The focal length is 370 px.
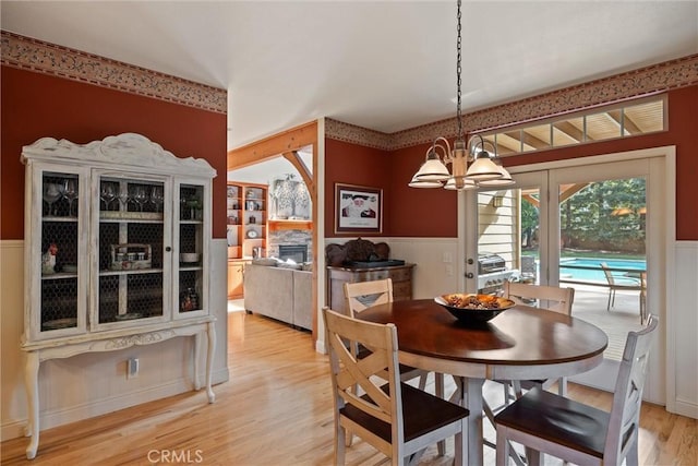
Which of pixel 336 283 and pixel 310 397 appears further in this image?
pixel 336 283

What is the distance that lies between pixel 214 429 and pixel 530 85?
3.70 m

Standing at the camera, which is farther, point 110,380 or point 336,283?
point 336,283

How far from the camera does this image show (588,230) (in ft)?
10.5

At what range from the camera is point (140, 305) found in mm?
2666

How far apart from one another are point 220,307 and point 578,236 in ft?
10.7

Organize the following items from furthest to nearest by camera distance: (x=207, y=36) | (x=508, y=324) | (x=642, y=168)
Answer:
(x=642, y=168) > (x=207, y=36) > (x=508, y=324)

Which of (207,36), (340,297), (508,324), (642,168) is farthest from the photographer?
(340,297)

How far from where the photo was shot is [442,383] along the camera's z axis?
243cm

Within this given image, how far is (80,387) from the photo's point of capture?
2.63m

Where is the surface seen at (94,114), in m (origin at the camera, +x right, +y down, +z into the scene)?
(-1.87, -0.87, 2.70)

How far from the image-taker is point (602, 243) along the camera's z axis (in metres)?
3.13

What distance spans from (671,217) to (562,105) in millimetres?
1276

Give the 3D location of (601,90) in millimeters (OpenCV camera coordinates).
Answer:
(2121, -1200, 3088)

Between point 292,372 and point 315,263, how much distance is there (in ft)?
4.05

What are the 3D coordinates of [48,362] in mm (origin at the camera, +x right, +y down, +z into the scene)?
(-2045, 883, 2502)

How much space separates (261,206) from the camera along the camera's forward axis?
8.31 m

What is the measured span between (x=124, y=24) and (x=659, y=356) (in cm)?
445

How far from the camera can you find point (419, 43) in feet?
8.22

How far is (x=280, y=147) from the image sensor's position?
4816mm

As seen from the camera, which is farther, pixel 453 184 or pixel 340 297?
pixel 340 297

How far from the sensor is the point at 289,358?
12.7 ft

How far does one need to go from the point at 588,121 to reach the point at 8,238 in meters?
4.48
